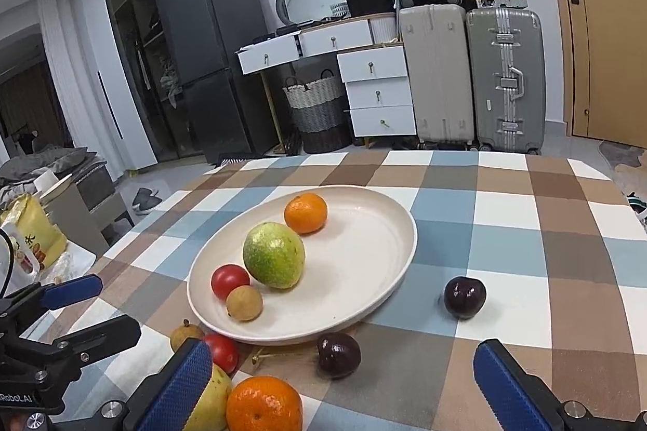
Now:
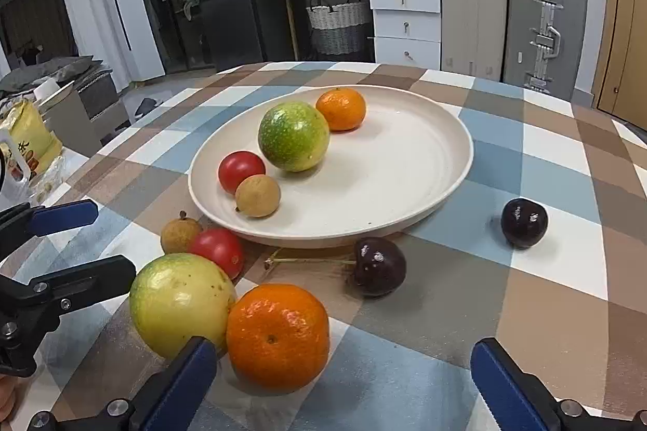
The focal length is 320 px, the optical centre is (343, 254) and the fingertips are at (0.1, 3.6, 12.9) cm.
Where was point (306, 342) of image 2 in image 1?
[281, 417]
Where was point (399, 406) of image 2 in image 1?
out of view
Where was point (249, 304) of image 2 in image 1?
[239, 393]
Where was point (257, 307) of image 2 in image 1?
[245, 394]
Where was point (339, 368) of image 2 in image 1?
out of view
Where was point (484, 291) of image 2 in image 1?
[432, 360]
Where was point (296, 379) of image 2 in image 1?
out of view
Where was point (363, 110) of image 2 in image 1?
[325, 212]
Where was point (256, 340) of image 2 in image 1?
[246, 417]
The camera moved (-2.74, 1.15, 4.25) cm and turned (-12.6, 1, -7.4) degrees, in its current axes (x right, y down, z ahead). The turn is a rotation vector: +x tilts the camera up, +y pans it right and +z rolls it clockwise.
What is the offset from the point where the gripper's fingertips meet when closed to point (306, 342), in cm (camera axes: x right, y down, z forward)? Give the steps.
In image 1: (281, 417)
Lens distortion: too large to triangulate
Depth by eye ≈ 11.1 cm
Right of the camera = (x − centre x) × depth / focal length = (306 − 343) × 11.1 / 320 = -1.3 cm
Down from the camera = (y − centre y) × depth / focal length = (342 − 254) × 11.1 / 320 = 3.1 cm
From the fingertips = (right, down, depth) − fingertips = (-1.3, 3.1, 11.1) − (0.1, 3.6, 12.9) = (-1.4, -0.5, -1.8) cm
Between the fingers? yes
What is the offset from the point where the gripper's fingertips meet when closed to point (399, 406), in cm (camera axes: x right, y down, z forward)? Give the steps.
In image 1: out of view, so can't triangulate
Depth by eye ≈ 11.8 cm
Right of the camera ≈ 2.3 cm
Down from the camera ≈ 6.2 cm
From the fingertips = (right, down, depth) − fingertips = (2.3, 6.2, 11.8) − (0.1, 3.6, 12.9) = (2.2, 2.6, -1.1) cm
Between the fingers? no
